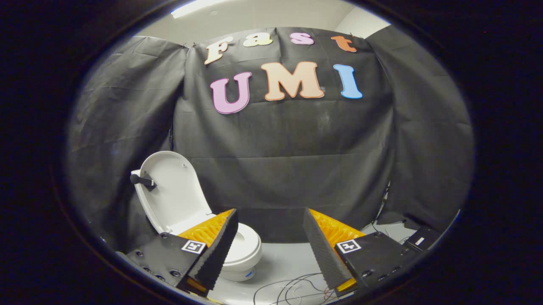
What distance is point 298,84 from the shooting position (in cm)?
68.5

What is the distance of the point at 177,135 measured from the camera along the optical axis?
0.809 m

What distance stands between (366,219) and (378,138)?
2.234 ft

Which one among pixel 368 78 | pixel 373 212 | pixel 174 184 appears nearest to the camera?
pixel 174 184

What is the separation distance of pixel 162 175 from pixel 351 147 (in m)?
1.041

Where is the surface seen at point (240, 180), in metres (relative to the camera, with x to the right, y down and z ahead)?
(-0.208, 0.157, 0.830)

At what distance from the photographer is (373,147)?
2.445 feet

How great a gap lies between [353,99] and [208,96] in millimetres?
943

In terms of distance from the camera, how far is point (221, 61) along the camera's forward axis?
706mm

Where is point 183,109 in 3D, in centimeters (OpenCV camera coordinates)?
(-66.2, -41.0, 79.3)

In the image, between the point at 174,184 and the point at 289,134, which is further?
the point at 289,134

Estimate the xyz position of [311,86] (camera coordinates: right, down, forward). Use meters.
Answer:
(0.213, -0.471, 0.678)

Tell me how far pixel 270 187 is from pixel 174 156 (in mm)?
580

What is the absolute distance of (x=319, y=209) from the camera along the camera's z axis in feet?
2.619

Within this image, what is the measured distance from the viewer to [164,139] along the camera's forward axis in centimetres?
75.2

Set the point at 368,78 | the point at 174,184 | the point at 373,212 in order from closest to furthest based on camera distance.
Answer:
1. the point at 174,184
2. the point at 368,78
3. the point at 373,212

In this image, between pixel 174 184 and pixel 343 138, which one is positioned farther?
pixel 343 138

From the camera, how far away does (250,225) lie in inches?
33.56

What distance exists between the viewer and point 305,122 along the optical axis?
2.417ft

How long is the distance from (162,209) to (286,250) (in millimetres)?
754

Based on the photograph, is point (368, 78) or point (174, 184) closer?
point (174, 184)

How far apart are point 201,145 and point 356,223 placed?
49.49 inches

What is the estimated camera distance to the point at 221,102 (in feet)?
2.527
